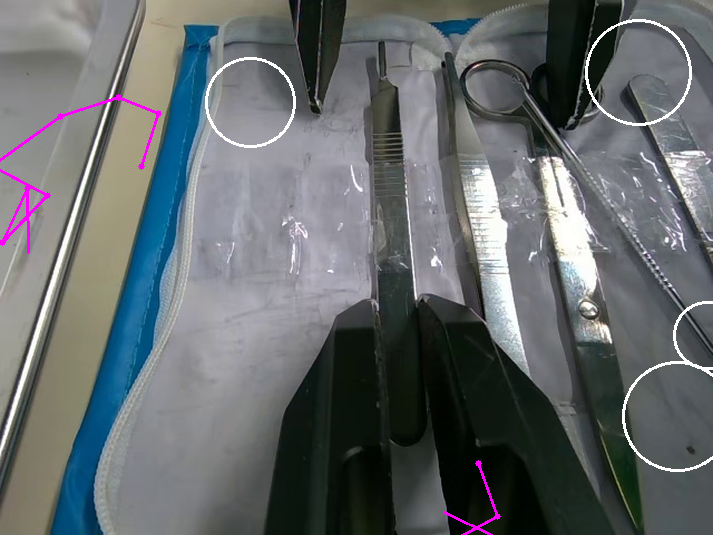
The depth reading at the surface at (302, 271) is 114 mm.
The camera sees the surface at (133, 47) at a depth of 164 mm.
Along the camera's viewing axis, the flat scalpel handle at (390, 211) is 120 mm out.
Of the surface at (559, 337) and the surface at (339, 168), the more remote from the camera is the surface at (339, 168).
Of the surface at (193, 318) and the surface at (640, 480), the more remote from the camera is the surface at (193, 318).
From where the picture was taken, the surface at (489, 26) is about 151 mm away.
